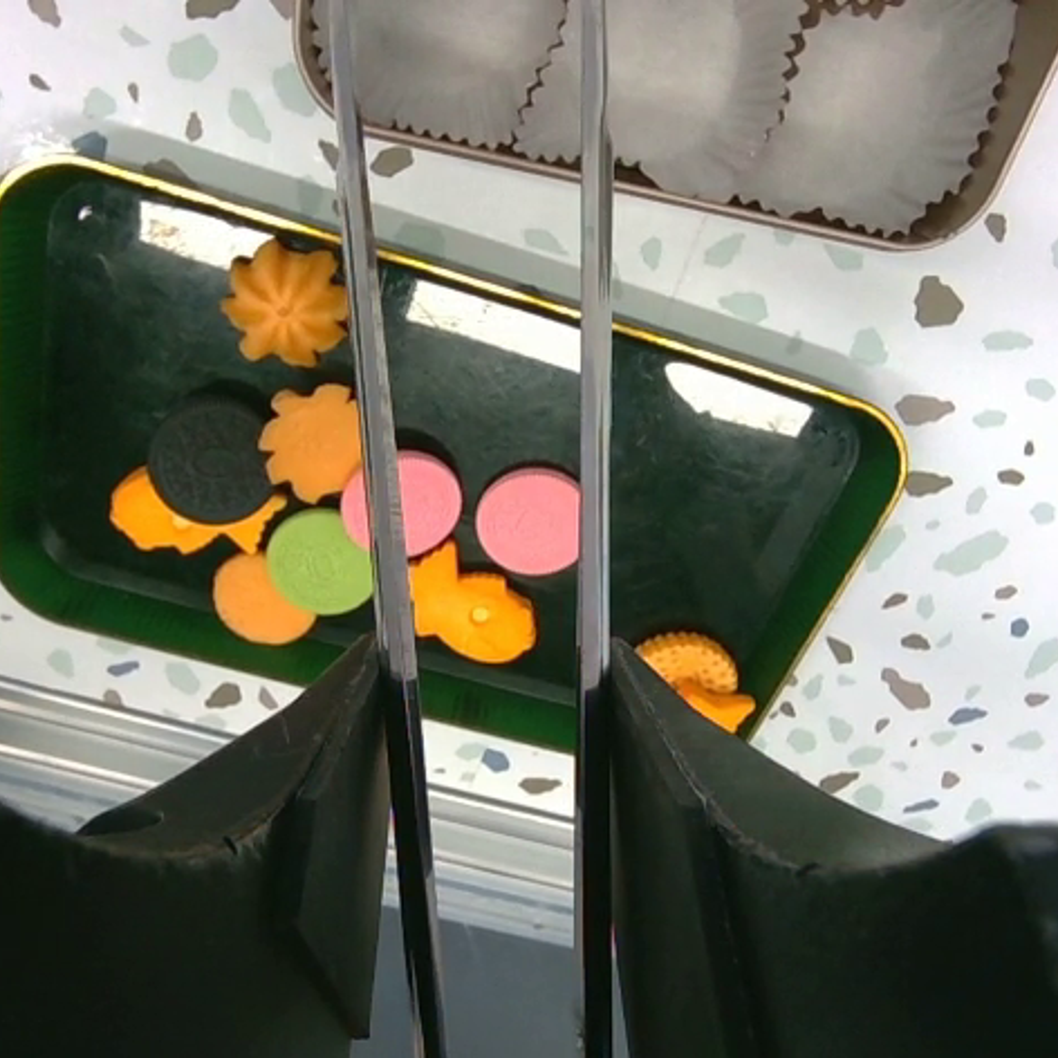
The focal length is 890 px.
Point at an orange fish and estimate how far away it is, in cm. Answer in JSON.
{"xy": [469, 610], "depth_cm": 34.6}
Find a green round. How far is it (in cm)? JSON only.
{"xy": [319, 570], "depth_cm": 34.1}
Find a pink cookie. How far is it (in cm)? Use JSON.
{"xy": [527, 514], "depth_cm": 33.0}
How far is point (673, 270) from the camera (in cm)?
29.4
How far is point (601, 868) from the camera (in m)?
0.122
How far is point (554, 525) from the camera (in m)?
0.333
